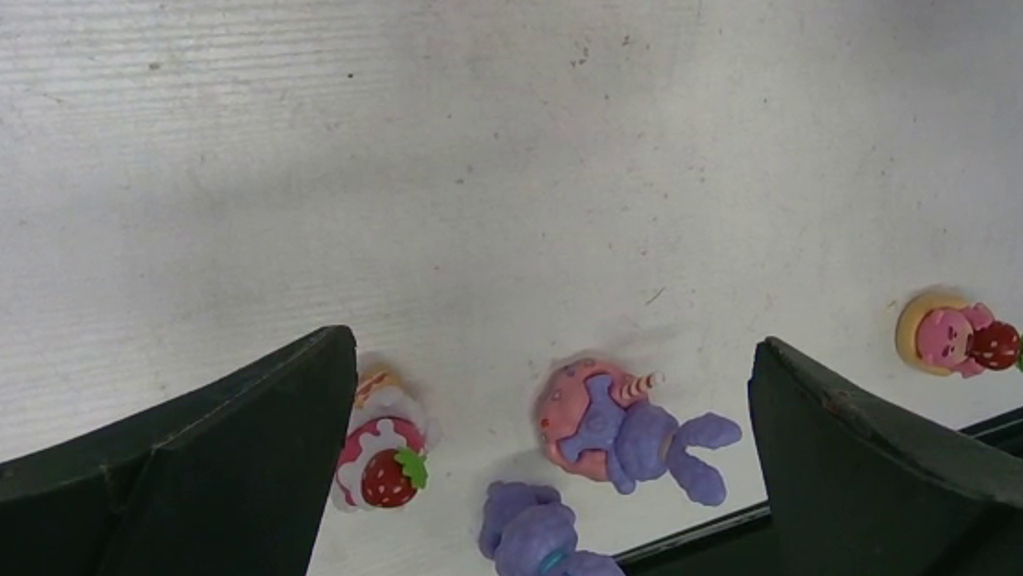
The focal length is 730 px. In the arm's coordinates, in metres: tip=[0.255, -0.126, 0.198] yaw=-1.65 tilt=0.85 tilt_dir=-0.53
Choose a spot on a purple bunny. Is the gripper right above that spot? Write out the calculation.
Purple bunny: at (530, 540)
Going straight down, the gripper lands at: (376, 250)
Error right in the image ~ 0.054 m
Error up in the image ~ -0.125 m
Image right, in the arm's axes = (cos(yaw), sin(yaw)) = (cos(-1.65), sin(-1.65)) = (-0.079, -0.997)
Image up, in the arm's axes = (-sin(yaw), cos(yaw)) = (0.997, -0.079)
Move = error right * image right + error up * image up = 0.054 * (-0.079, -0.997) + (-0.125) * (0.997, -0.079) = (-0.129, -0.044) m
Target = tip + move = (0.255, -0.126) + (-0.129, -0.044) = (0.126, -0.170) m
Distance to move = sqrt((-0.129)**2 + (-0.044)**2) = 0.136 m
Lined up (within 0.02 m)? 0.136 >= 0.02, so no
